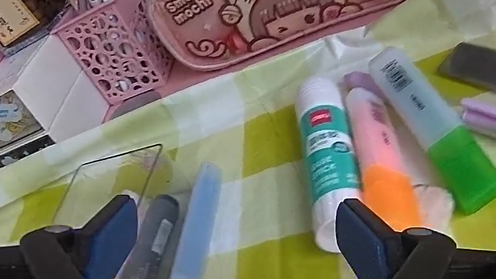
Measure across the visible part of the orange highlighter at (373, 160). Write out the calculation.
Physical size: about 2.0 cm
Opposite edges: (359, 165), (399, 152)
Size in the image = sqrt((399 - 359)^2 + (165 - 152)^2) = 42 px
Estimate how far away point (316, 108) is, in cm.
26.2
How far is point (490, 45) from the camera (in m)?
0.27
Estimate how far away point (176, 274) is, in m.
0.23
